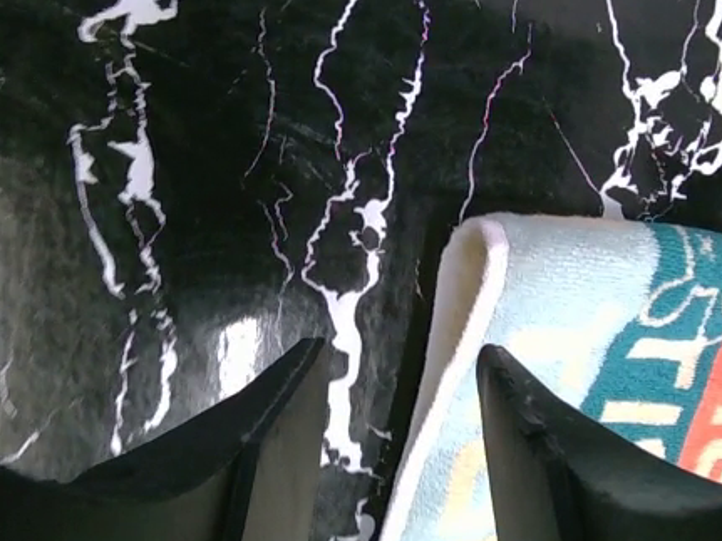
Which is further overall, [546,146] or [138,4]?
[546,146]

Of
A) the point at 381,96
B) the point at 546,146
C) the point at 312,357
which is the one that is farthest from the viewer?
the point at 546,146

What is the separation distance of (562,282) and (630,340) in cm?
4.8

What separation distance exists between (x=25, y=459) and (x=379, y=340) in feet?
0.337

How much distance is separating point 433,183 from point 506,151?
0.088 feet

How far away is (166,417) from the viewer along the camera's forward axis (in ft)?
0.623

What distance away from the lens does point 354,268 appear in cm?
19.7

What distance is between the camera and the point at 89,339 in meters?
0.177

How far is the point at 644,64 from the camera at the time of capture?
0.693 ft

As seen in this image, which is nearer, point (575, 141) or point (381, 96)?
point (381, 96)

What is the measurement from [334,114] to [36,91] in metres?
0.073

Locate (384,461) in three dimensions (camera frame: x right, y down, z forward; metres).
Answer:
(0.008, 0.064, 0.219)

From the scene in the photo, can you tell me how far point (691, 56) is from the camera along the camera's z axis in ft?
0.710

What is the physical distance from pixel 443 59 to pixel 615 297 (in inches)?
3.63

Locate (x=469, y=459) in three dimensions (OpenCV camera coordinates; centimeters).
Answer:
(3.6, 6.2, 21.1)

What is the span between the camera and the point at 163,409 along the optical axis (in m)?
0.189

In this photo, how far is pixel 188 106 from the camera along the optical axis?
17.0 cm

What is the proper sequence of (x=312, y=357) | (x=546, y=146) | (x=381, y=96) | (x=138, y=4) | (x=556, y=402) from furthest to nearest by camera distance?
(x=546, y=146) → (x=381, y=96) → (x=138, y=4) → (x=312, y=357) → (x=556, y=402)

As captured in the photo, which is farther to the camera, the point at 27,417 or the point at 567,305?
the point at 567,305

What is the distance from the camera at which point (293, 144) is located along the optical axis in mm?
181

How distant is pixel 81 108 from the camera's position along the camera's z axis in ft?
0.531

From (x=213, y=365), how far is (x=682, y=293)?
0.157 meters

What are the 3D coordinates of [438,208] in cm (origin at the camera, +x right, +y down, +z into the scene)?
(2.4, -1.9, 20.0)
